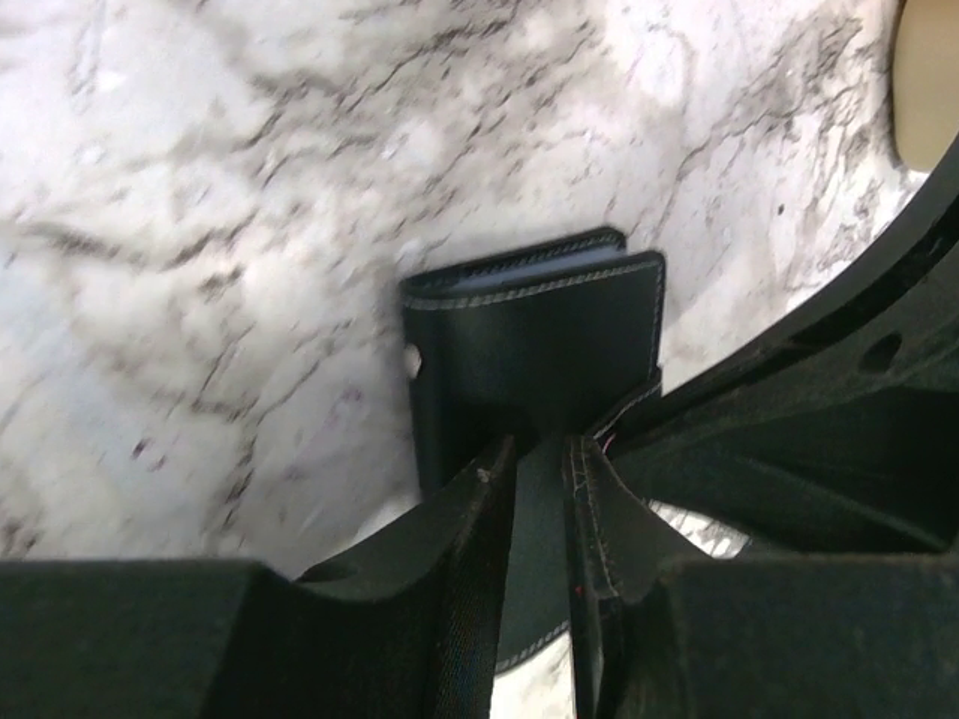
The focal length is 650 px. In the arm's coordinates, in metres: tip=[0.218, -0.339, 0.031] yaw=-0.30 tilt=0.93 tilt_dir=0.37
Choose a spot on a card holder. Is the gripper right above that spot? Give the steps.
Card holder: at (529, 321)
Where the gripper would land: (521, 441)
Offset right in the picture ≈ 0.003 m
Offset up in the picture ≈ 0.028 m
Picture right, in the arm's axes = (cos(yaw), sin(yaw)) = (cos(-0.30), sin(-0.30)) = (0.955, -0.296)
Picture up, in the arm's axes = (-sin(yaw), cos(yaw)) = (0.296, 0.955)
Move = offset right × picture right + offset up × picture up = 0.003 × (0.955, -0.296) + 0.028 × (0.296, 0.955) = (0.011, 0.026) m
Goal = tip + move = (0.218, -0.339) + (0.011, 0.026) = (0.229, -0.313) m
Distance to move = √(0.011² + 0.026²) = 0.028 m
Lined up (within 0.02 m)? 0.028 ≥ 0.02, so no
